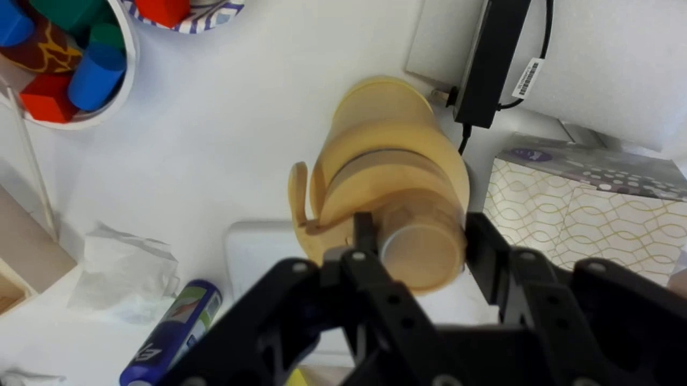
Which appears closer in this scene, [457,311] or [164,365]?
[164,365]

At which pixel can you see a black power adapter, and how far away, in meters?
[490, 65], 0.311 meters

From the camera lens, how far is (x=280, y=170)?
1.415 feet

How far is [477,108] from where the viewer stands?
0.325 metres

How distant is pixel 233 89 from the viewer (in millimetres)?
399

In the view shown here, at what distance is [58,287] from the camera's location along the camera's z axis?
0.517 m

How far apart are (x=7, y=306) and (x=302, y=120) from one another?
1.413 feet

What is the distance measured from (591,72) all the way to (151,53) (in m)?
0.407

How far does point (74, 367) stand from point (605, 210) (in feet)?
2.282

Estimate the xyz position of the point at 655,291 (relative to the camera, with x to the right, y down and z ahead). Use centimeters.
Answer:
(8.4, 2.6, 10.7)

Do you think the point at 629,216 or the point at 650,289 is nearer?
the point at 650,289

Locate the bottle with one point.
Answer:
(388, 110)

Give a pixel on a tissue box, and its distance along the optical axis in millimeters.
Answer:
(584,219), 282 millimeters

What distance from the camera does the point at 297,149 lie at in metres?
0.420

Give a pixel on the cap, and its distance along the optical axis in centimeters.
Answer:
(423, 256), 15.5 centimeters

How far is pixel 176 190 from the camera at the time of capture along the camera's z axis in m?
0.449

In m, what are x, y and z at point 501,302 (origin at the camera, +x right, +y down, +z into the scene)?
(0.052, 0.036, 0.133)

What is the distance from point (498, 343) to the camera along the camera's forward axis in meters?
0.091

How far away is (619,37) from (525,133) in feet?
0.349

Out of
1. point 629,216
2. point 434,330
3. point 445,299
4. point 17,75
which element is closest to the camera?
point 434,330

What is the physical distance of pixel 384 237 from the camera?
0.153 m
